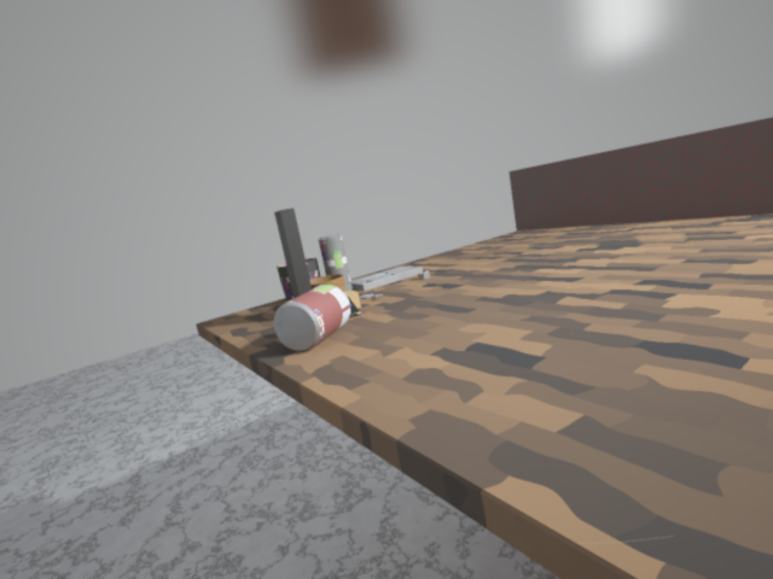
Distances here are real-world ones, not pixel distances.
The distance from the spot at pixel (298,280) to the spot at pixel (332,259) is 6.5 inches.
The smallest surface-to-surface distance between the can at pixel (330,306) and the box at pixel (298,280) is 4.3 inches.
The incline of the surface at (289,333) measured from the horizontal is 90 deg.
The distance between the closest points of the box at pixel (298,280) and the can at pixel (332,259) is 3.9 inches.
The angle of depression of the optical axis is 11 deg.
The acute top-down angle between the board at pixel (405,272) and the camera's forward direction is 59 deg.
